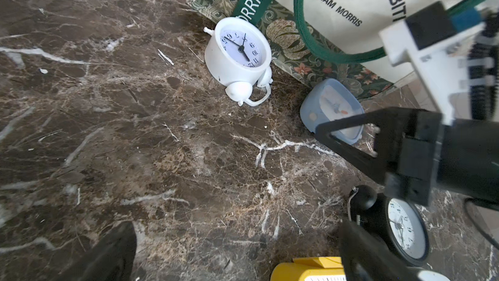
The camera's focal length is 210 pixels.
The sideways and vertical offset from the gripper's axis to the white round alarm clock seen at x=239, y=48 is 0.2 cm to the right and 3.7 cm up.
Counting only the direction the gripper points, the white round alarm clock seen at x=239, y=48 is ahead of the jaw tips by 23.2 cm.
